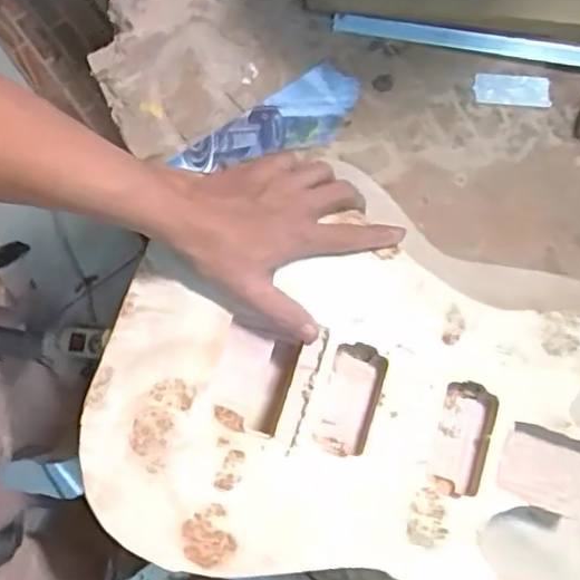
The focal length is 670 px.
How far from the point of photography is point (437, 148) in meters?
0.65

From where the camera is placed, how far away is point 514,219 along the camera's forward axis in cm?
64.2

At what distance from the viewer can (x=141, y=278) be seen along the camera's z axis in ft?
1.70

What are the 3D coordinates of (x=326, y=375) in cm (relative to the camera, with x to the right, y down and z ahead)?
(2.7, 6.4, 51.4)

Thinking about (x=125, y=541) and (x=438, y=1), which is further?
(x=438, y=1)

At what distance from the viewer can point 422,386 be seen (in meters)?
0.51

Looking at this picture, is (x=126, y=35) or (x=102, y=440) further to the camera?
(x=126, y=35)

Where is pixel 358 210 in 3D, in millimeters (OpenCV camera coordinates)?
(55, -65, 542)

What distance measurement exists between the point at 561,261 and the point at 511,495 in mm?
237

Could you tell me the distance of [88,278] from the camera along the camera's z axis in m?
1.29

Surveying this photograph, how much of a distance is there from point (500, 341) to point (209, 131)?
0.33 metres

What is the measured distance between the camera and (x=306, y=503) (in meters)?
0.49

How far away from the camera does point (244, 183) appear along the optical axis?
1.662ft

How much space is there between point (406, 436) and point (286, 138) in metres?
0.30

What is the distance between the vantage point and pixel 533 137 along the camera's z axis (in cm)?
65.8

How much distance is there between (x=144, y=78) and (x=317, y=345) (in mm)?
316

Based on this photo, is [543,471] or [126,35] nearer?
[543,471]

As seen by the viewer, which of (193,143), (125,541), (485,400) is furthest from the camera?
(193,143)

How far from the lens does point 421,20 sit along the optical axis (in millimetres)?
661

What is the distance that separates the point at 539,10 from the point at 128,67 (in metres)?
0.41

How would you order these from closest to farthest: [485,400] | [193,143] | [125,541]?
[125,541] < [485,400] < [193,143]

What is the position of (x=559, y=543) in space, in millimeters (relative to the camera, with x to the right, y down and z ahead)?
(208, 196, 548)

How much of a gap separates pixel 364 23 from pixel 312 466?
1.413 ft
